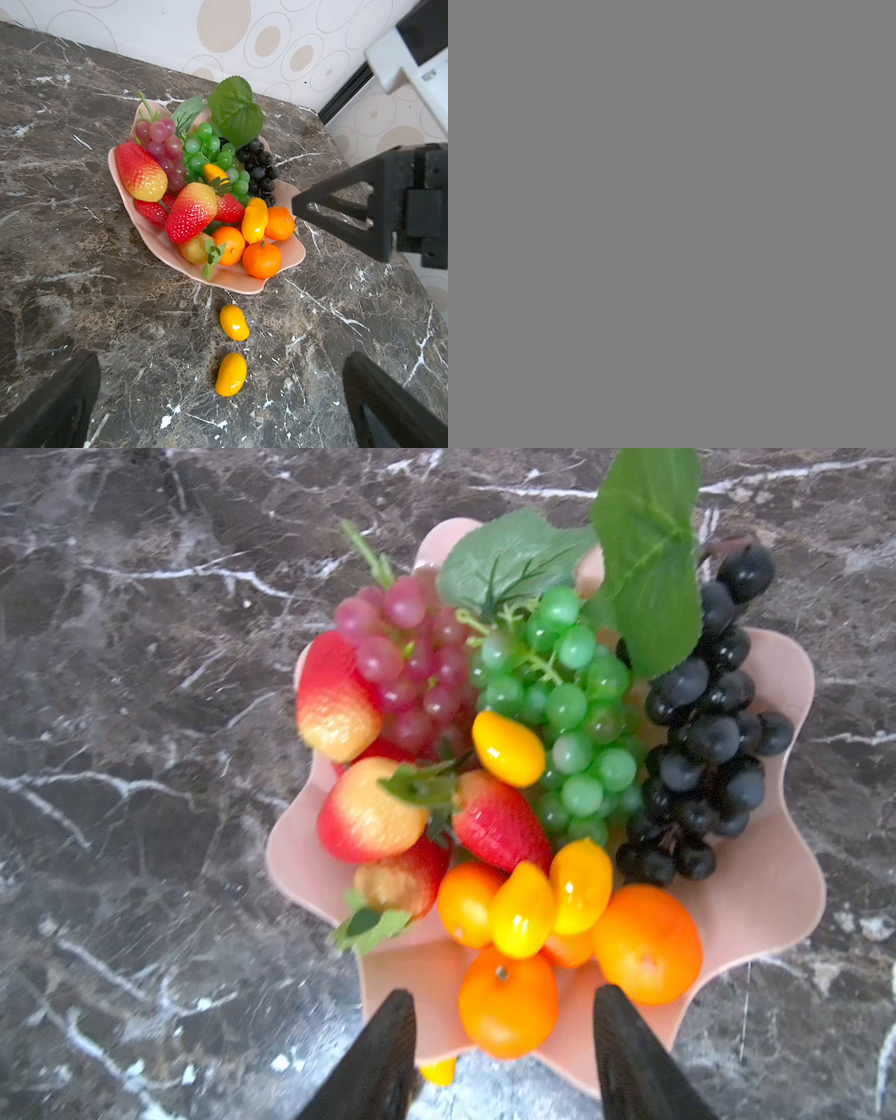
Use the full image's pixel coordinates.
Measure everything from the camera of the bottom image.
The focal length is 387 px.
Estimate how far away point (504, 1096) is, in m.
0.22
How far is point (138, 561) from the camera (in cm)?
31.6
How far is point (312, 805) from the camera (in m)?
0.20
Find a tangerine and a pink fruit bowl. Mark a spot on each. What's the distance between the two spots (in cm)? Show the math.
Tangerine: at (506, 1009), depth ~ 15.4 cm
Pink fruit bowl: at (759, 901), depth ~ 16.2 cm
Difference across the image ~ 11.3 cm
Depth difference = 16.2 - 15.4 = 0.8 cm
Straight-line distance = sqrt(difference across the image**2 + depth difference**2) = sqrt(11.3**2 + 0.8**2) = 11.3 cm
